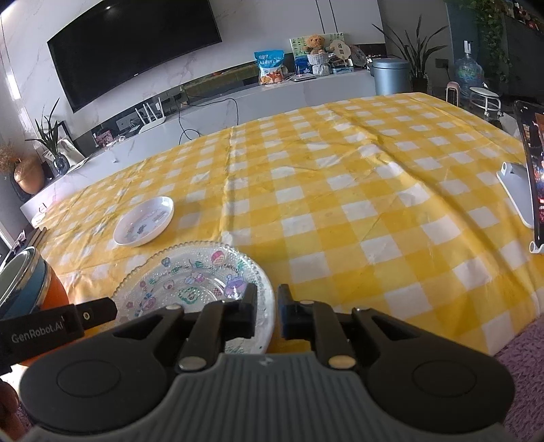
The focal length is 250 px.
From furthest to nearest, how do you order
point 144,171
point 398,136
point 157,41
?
point 157,41 > point 144,171 > point 398,136

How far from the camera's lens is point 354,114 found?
0.451 metres

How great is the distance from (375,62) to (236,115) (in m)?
0.928

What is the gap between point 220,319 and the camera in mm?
81

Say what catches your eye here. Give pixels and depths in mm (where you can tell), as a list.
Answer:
- glass plate (193, 275)
- tv (135, 47): 1162 mm
- white dish (142, 221): 326 mm

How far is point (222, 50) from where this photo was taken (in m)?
1.364

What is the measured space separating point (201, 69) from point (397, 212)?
1.706 meters

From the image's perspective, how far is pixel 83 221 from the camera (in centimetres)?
41.1

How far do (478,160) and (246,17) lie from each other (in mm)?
1659

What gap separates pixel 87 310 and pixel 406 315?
0.802ft

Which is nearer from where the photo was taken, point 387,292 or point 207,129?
point 387,292

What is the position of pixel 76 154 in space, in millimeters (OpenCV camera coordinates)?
(-1490, -583, 1513)

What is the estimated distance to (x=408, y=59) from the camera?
52.86 inches

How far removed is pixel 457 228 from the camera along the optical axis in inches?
7.26

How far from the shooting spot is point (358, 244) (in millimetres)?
209

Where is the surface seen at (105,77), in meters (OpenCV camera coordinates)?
(-1.100, -1.031, 1.237)

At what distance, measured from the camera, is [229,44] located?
4.394ft

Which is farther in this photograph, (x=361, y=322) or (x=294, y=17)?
(x=294, y=17)
